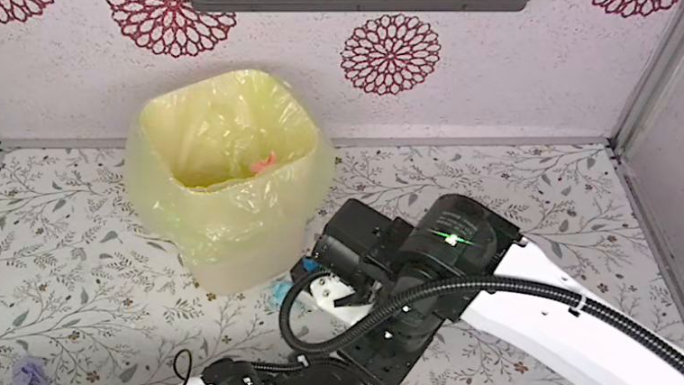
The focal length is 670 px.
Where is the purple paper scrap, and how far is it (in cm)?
(30, 378), 92.9 cm
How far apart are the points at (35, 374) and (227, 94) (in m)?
0.477
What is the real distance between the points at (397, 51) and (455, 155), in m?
0.224
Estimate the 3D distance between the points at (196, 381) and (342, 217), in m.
0.185
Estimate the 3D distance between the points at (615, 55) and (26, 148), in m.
1.062
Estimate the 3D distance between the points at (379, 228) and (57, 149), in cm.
83.8
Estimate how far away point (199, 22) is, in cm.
109.2
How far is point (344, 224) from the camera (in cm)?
55.1
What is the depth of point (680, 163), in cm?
113.6
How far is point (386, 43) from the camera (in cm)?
113.2
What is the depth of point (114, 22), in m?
1.078
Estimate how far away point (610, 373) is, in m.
0.449
